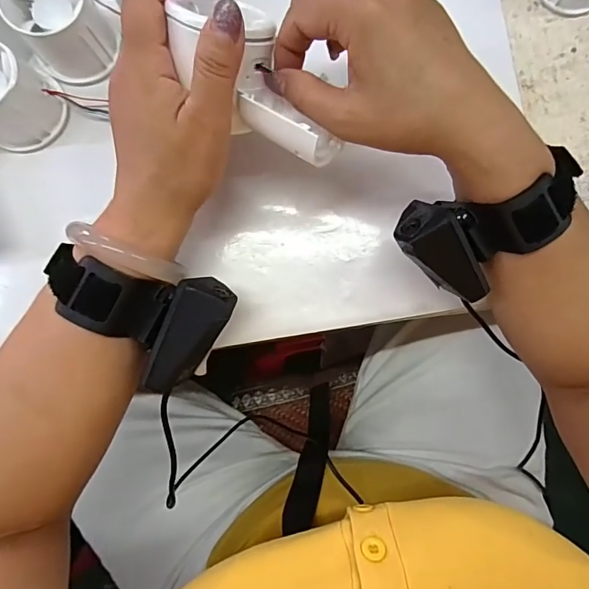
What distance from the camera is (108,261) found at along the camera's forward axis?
248 mm

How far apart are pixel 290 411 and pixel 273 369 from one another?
281 millimetres

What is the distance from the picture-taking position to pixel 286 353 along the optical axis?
87.0cm

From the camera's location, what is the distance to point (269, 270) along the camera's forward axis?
1.015 ft

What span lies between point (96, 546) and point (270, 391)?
22.8 centimetres

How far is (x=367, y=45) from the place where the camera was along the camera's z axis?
18.9 centimetres

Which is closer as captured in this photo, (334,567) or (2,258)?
(334,567)

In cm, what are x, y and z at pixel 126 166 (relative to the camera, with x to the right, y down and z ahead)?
(-9.1, -7.1, 24.6)

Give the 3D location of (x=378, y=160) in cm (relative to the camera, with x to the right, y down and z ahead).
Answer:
(6.3, -9.9, 31.0)

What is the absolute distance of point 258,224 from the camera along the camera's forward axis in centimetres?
31.3

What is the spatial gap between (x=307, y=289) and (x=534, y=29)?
269mm

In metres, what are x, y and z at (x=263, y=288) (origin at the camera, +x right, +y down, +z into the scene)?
(-0.020, -0.005, 0.309)

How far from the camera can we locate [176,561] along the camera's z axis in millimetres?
442

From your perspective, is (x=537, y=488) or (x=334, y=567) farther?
(x=537, y=488)

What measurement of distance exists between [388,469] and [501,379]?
13.3 cm

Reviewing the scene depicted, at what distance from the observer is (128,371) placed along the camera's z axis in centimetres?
27.7

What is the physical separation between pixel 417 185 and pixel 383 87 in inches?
5.02

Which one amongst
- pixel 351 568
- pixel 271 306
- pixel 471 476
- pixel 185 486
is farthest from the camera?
pixel 185 486

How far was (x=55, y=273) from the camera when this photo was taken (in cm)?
26.1

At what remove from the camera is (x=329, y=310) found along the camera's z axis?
309 mm

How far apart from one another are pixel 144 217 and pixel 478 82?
0.182 m

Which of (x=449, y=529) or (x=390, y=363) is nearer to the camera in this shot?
(x=449, y=529)

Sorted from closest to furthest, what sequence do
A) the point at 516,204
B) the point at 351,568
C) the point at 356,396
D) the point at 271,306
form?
the point at 516,204 < the point at 351,568 < the point at 271,306 < the point at 356,396
